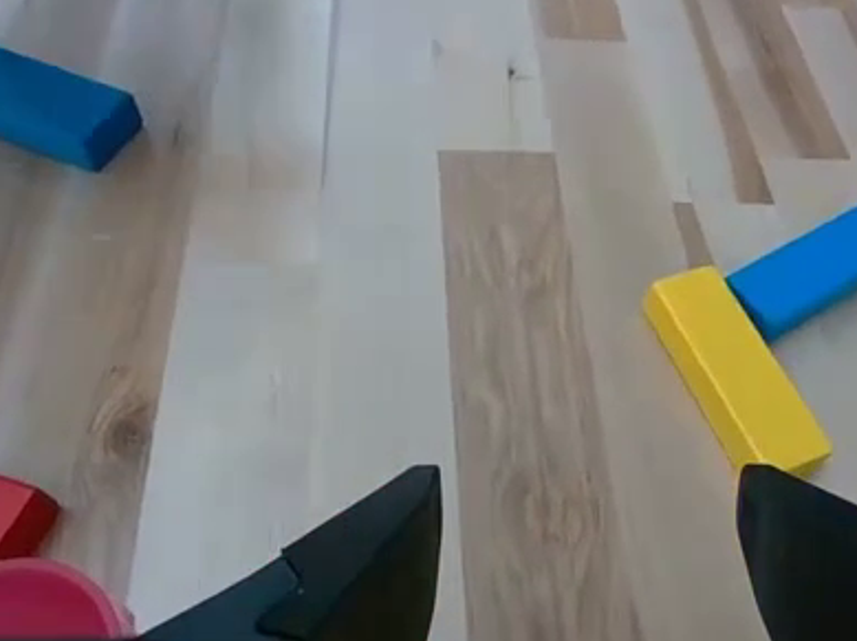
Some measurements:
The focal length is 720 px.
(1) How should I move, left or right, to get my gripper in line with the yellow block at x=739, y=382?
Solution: Should be right.
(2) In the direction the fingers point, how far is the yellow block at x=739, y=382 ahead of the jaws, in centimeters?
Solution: Approximately 11.2 centimeters.
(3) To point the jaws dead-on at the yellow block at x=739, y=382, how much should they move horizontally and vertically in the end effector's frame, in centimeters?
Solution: Move 5.7 centimeters to the right and 2.1 centimeters down.
